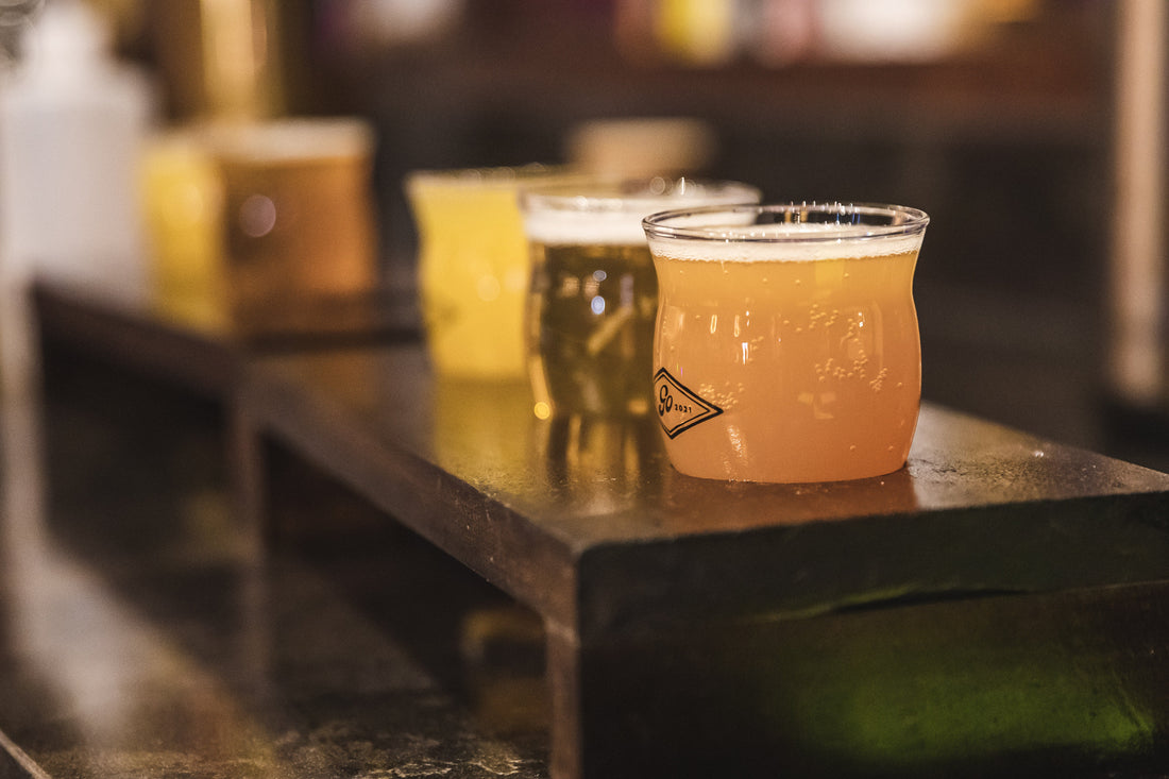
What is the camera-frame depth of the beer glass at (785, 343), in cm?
83.2
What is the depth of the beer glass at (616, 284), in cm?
91.9
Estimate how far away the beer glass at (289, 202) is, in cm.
127.6
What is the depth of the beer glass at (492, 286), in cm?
101.3
